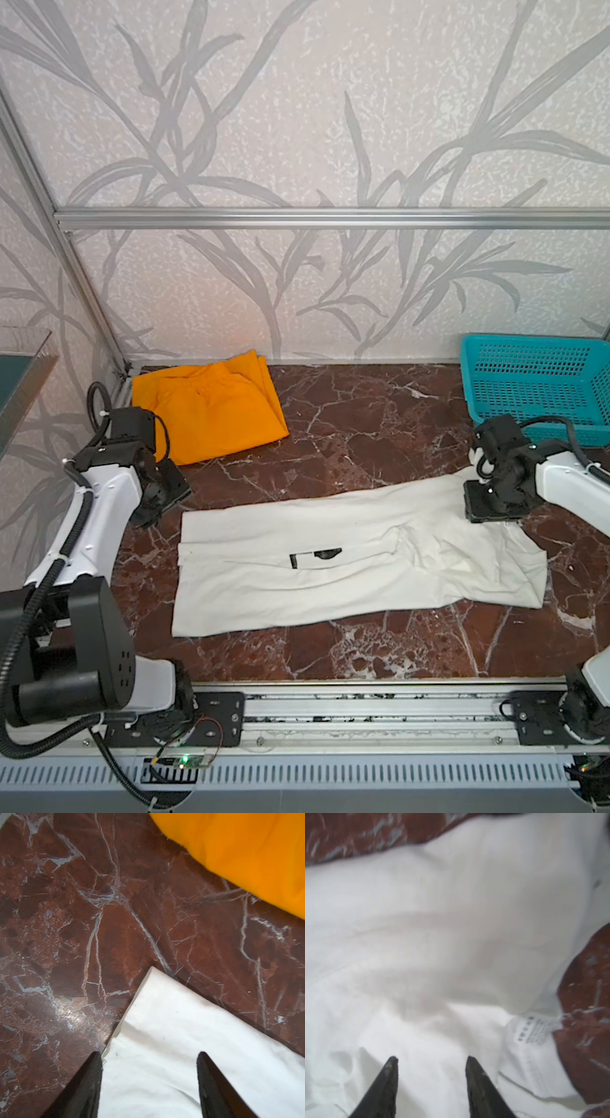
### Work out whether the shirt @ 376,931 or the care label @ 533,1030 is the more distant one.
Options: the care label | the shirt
the care label

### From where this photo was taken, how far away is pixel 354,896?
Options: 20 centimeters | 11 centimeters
11 centimeters

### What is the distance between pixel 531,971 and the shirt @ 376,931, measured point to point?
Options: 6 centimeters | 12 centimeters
12 centimeters

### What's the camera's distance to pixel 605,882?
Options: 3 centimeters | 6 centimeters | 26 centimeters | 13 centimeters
13 centimeters

